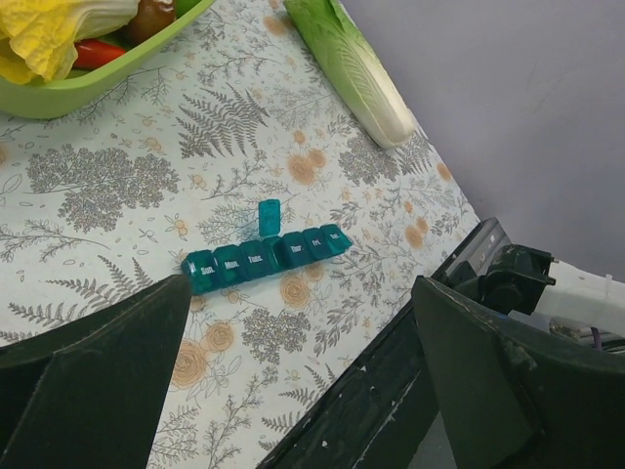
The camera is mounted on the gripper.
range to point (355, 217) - 54.7 cm
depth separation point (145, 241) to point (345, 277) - 13.2 cm
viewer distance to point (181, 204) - 39.4 cm
